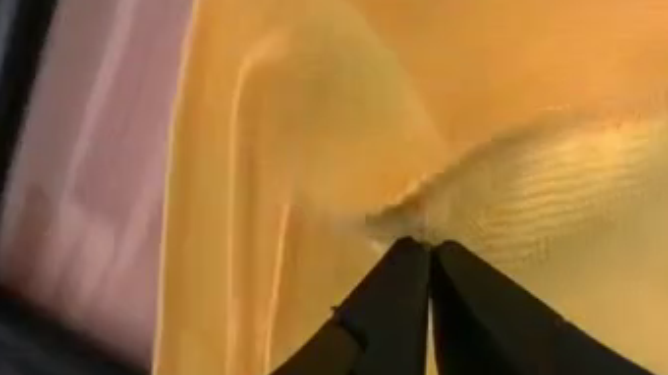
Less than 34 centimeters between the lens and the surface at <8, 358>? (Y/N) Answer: Y
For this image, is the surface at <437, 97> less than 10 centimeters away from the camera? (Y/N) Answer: N
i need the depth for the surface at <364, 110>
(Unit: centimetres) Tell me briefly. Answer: The surface at <364, 110> appears at a camera distance of 17.3 centimeters.
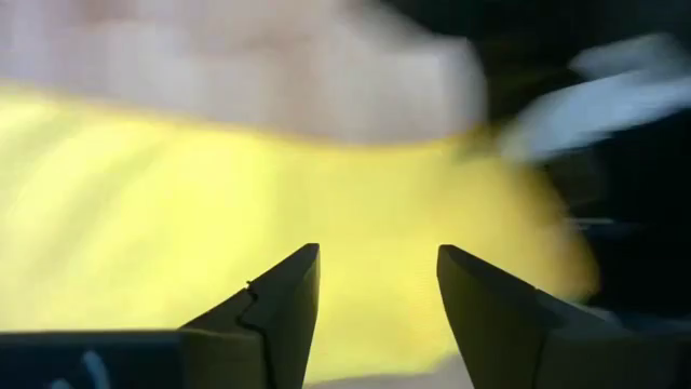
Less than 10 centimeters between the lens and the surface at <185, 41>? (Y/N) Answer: N
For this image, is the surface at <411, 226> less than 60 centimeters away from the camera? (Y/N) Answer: Y
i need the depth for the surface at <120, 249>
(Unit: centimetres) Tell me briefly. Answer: The surface at <120, 249> appears at a camera distance of 16.8 centimeters.
